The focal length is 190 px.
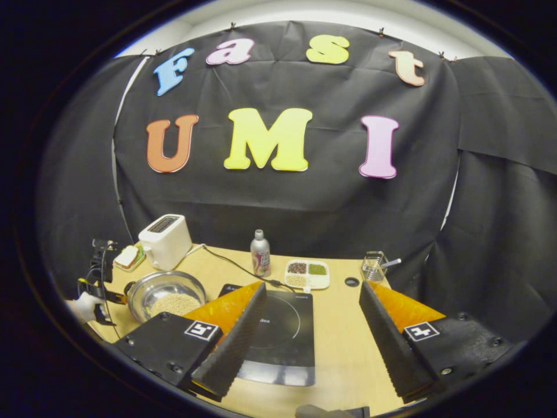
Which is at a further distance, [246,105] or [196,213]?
[196,213]

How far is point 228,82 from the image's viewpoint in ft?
2.157

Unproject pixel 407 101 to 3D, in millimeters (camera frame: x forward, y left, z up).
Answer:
(556, -543, 569)

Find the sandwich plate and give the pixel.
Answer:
[128, 256]

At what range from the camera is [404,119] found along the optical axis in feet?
1.930

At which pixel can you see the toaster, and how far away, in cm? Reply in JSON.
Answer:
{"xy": [166, 241], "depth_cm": 58.7}

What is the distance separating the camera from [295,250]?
33.61 inches

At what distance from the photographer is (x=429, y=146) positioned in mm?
595

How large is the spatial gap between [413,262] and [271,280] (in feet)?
2.526

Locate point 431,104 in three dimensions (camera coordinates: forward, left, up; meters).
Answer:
(0.522, -0.691, 0.589)

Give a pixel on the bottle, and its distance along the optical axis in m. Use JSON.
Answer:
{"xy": [260, 253], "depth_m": 0.579}

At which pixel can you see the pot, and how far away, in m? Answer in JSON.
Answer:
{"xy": [165, 289], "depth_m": 0.456}

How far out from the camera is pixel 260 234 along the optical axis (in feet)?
1.888

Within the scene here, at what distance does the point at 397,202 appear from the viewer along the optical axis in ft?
2.310

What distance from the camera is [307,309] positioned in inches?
16.64

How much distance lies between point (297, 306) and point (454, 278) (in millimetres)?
744

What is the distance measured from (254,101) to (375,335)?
2.879 feet

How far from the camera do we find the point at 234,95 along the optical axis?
26.68 inches

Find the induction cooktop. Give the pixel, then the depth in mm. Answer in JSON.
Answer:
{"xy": [282, 331], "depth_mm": 355}

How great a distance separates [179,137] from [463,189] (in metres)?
1.369

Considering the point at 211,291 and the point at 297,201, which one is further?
the point at 297,201

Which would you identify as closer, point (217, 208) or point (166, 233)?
point (166, 233)
